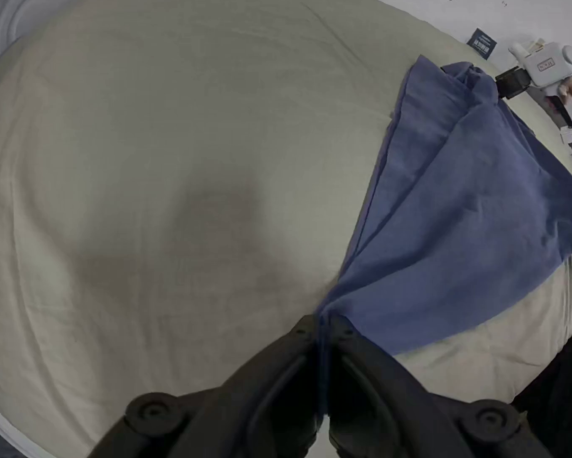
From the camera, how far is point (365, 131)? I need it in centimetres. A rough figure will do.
19
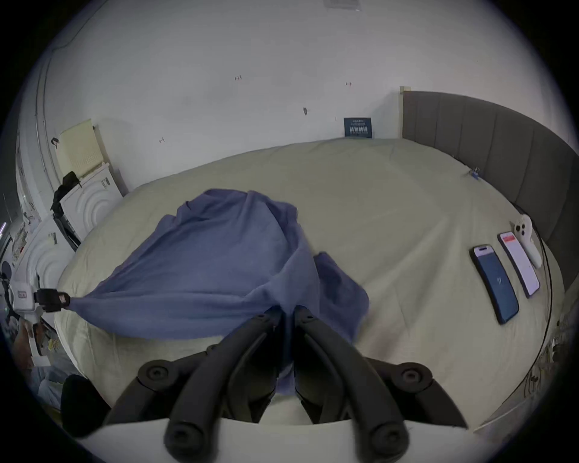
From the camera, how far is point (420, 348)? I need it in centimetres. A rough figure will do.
12
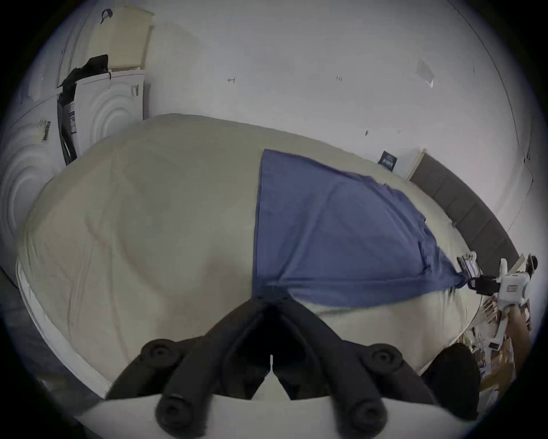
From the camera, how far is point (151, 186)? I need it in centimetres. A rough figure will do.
26
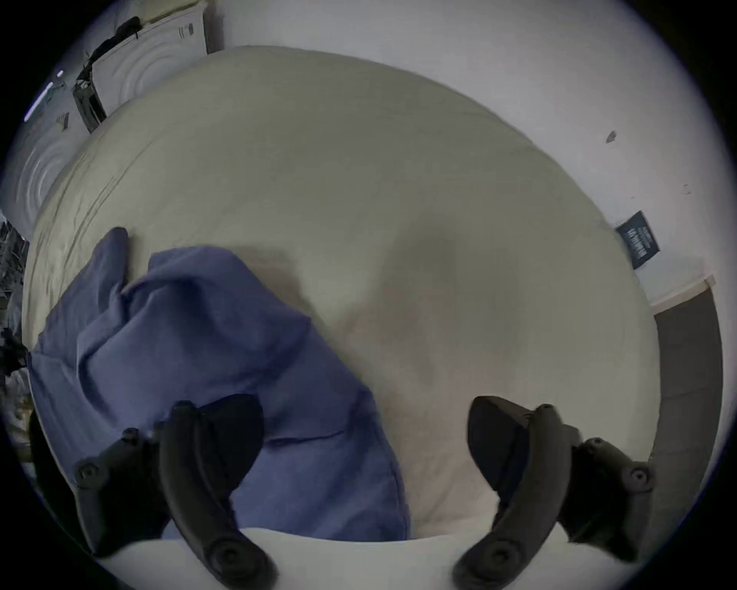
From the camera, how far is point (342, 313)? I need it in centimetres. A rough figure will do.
12
